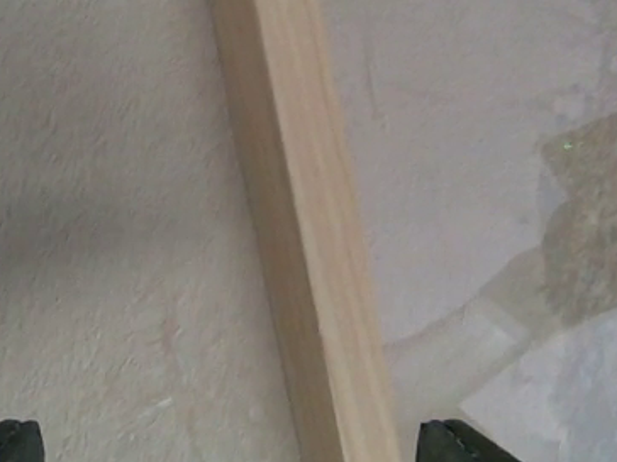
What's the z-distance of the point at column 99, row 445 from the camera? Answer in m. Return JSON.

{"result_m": 0.12}

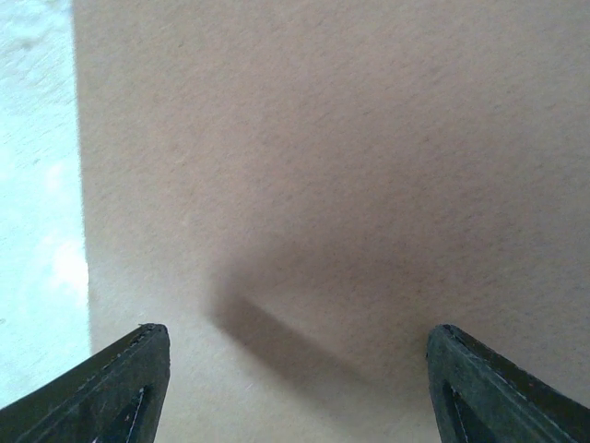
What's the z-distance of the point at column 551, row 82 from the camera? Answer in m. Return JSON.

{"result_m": 0.09}

